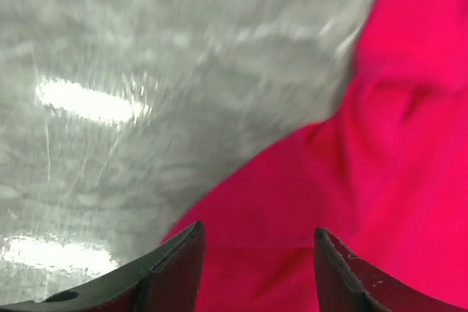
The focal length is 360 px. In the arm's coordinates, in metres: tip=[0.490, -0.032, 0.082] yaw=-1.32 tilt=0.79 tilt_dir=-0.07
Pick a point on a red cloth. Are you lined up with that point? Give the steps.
Red cloth: pixel (433, 170)
Spot straight below the gripper: (230, 207)
Error right in the picture ≈ 0.146 m
Error up in the picture ≈ 0.019 m
Picture right, in the arm's axes = (cos(yaw), sin(yaw)) = (cos(-1.32), sin(-1.32)) = (0.248, -0.969)
Picture up, in the arm's axes = (-sin(yaw), cos(yaw)) = (0.969, 0.248)
Move = error right * picture right + error up * picture up = 0.146 * (0.248, -0.969) + 0.019 * (0.969, 0.248) = (0.055, -0.137) m
New position = tip + move = (0.490, -0.032) + (0.055, -0.137) = (0.545, -0.169) m
Length of the move = sqrt(0.055^2 + (-0.137)^2) = 0.148 m
Lined up (within 0.02 m)? 0.148 >= 0.02, so no
